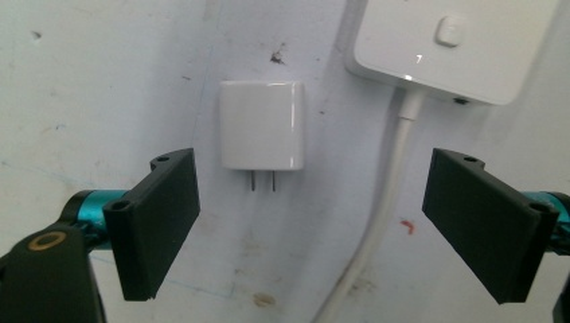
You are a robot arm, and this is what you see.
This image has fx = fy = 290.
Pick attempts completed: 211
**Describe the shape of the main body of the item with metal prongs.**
It is roughly square with slightly rounded corners.

**How far is pixel (367, 236) beyond the small white plug adapter at (261, 124) as seen from the camera (cm)?**
Approx. 3.1 centimetres.

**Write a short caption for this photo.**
Charger between open gripper jaws

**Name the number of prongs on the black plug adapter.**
Two, but the adapter is white.

**The small white plug adapter at (261, 124) and pixel (217, 267): distance (cm)?**
Approx. 11.2 centimetres.

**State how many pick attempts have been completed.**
211 pick attempts have been completed.

